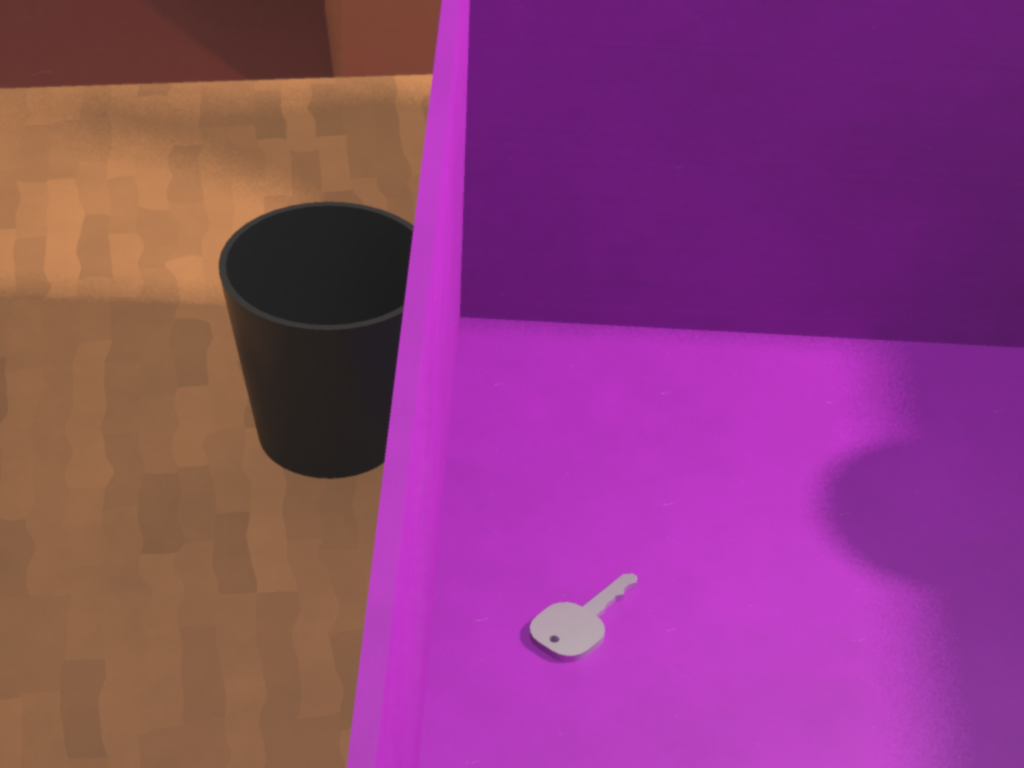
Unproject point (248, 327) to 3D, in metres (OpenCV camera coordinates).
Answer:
(-0.106, -0.023, 0.915)

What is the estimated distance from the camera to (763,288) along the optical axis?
1.033 metres

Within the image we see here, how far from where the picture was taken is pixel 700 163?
3.256 feet

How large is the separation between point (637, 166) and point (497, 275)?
8.7 cm

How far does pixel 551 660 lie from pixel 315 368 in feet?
0.498

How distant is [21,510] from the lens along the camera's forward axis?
942mm

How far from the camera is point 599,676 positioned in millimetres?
875

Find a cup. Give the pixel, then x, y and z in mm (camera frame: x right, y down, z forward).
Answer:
(319, 368), at (-78, -6, 914)

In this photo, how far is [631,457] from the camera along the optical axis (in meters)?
0.977

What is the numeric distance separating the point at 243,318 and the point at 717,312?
24.1cm

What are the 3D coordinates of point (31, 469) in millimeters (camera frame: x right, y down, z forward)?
(-204, 36, 962)

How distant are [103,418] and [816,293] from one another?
325 mm

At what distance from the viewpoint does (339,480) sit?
0.964 m

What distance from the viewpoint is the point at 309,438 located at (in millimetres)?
947

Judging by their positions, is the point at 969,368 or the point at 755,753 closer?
the point at 755,753

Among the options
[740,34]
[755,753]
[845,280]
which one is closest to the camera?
[755,753]

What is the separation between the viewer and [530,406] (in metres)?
1.001
